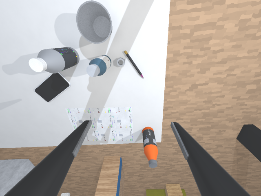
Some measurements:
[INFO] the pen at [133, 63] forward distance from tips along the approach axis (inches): 11.6
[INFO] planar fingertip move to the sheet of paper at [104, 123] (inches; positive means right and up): (-5.1, -10.8)
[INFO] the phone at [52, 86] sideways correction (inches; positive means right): -12.1
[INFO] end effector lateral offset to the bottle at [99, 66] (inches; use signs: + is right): -3.3
